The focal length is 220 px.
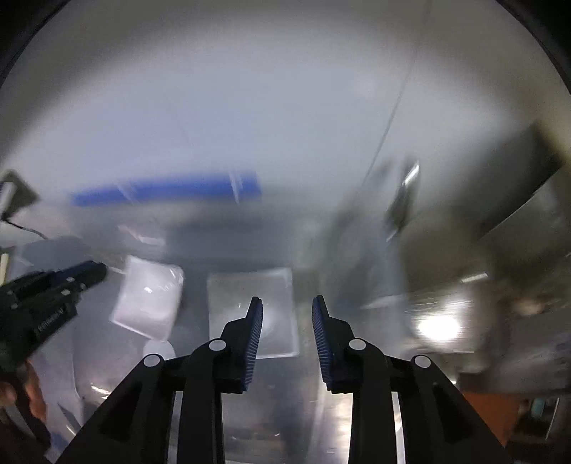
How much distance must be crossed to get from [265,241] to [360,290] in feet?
0.552

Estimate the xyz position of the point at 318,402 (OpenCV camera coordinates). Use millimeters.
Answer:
(44, 219, 238)

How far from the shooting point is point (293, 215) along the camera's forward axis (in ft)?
1.205

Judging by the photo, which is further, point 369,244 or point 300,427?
point 369,244

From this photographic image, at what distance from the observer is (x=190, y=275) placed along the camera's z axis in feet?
1.049

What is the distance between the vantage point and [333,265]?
1.106 ft

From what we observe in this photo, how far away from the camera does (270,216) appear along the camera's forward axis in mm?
368

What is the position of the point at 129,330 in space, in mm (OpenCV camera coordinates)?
(-256, 146, 269)

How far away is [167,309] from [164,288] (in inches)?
1.44

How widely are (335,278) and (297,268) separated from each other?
0.202 feet

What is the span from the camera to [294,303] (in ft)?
1.007

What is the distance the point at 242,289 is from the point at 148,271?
17.2cm

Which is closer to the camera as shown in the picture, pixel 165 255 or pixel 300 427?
pixel 300 427

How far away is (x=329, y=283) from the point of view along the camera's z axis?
32.1 cm

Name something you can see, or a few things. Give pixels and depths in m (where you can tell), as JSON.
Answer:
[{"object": "dish", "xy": [243, 289], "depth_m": 0.312}, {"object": "dark wall socket", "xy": [16, 195]}]

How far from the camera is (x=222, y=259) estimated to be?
1.104ft

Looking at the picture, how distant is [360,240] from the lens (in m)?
0.357
